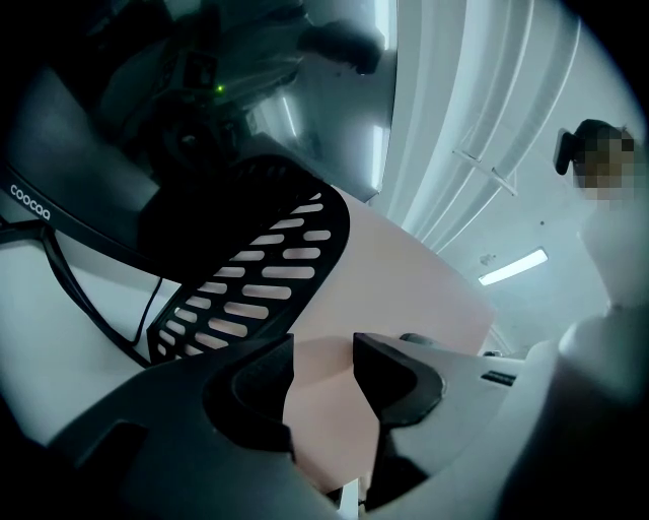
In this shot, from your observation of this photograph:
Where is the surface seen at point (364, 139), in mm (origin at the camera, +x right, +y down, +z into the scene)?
(53, -168, 179)

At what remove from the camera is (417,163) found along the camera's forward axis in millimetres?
871

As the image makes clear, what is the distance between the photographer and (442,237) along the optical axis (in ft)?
3.816

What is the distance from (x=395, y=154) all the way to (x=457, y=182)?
17.52 inches

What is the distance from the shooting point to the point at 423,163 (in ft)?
2.751

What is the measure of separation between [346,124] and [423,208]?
142.5 centimetres

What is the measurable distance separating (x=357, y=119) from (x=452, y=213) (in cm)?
125.8

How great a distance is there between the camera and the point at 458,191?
775 mm

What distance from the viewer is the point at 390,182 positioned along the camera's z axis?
3.127 feet

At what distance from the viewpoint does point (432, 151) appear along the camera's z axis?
0.731 metres

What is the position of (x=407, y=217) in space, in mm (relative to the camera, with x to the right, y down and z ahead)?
(787, -409, 1374)

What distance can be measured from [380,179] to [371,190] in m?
0.031

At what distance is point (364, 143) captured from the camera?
185 millimetres

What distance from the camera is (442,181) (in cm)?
88.2

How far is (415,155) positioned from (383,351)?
122.1cm

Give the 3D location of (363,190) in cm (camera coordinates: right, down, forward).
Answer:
(7.0, -13.1, 27.2)

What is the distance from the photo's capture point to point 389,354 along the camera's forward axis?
6.6 cm
